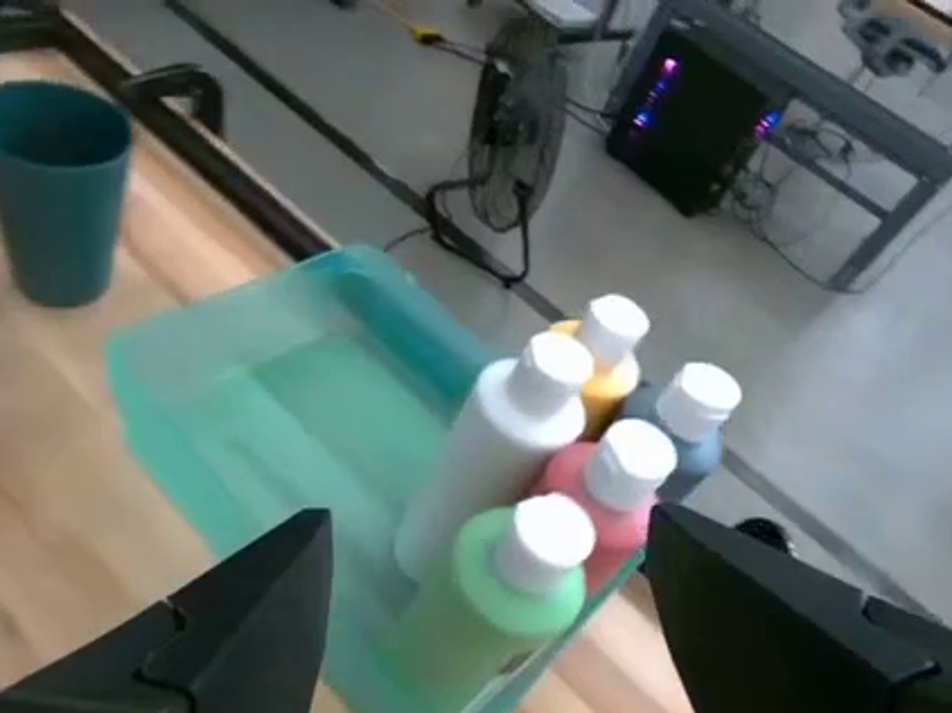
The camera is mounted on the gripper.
Query: Hey, how would you shift the dark cup at pixel (50, 134) so it ends up where the green tray at pixel (292, 384) is? Use the camera's left/right, up/down and forward/back. Measure in inches.
Result: 5.0 right, then 5.5 down, then 1.9 forward
Query: Which horizontal direction does the dark cup take toward the blue bottle at pixel (686, 407) in this image, right or left?
Result: right
Query: gripper close to the white bottle at pixel (522, 416): should it move right or left to back off?
Result: left
Query: With respect to the green tray at pixel (292, 384), where is the blue bottle at pixel (686, 407) in depth from the camera: closer or farther?
Result: closer
Query: Which vertical direction in the frame gets the blue bottle at pixel (686, 407) over to the dark cup?
Result: up
Query: After the gripper moves 11 inches in its pointing direction, are the fingertips short of the point level with the white bottle at pixel (522, 416)? Reply YES or NO.
Result: NO
